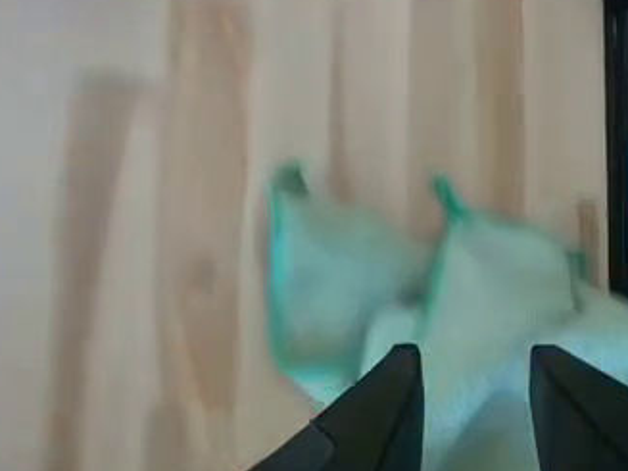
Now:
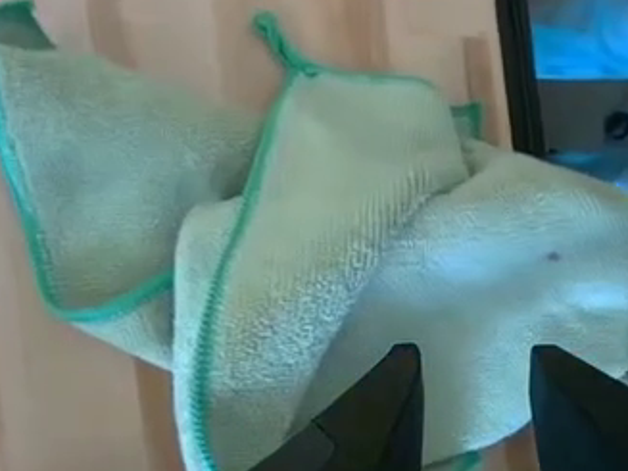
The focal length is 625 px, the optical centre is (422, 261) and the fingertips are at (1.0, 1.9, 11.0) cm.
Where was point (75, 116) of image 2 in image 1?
[319, 241]
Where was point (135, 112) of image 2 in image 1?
[352, 240]
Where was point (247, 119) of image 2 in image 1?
[425, 250]
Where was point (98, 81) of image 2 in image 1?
[333, 218]
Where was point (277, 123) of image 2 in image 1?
[444, 255]
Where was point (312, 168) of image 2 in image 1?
[468, 293]
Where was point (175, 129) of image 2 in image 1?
[377, 253]
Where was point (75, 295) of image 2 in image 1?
[296, 357]
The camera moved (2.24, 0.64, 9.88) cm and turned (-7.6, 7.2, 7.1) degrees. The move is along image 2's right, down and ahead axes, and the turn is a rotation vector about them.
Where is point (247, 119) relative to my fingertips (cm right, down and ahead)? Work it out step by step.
Same point in image 1: (425, 250)
Lens distortion: small
Without the rotation = (425, 250) rotated by (7.6, -7.2, -7.1) degrees = (339, 171)
Disparity in x = 339 - 247 = 92 px
Pixels from centre = 339 - 422 = -83 px
Depth = (focal length * move right - pixels from centre * move ahead) / disparity = (625 * 2.24 - (-83) * 9.88) / 92 = (1400 - (-820.04)) / 92 = 2220.04 / 92 = 24.1 cm
Right of the camera = (x - centre x) * depth / focal length = (247 - 422) * 24.1 / 625 = -6.7 cm
Down from the camera = (y - centre y) * depth / focal length = (119 - 261) * 24.1 / 625 = -5.5 cm
From the fingertips = (right, down, depth) - fingertips = (-6.7, -5.5, 24.1) - (1.0, 1.9, 11.0) = (-7.7, -7.4, 13.1) cm
Between the fingers? no
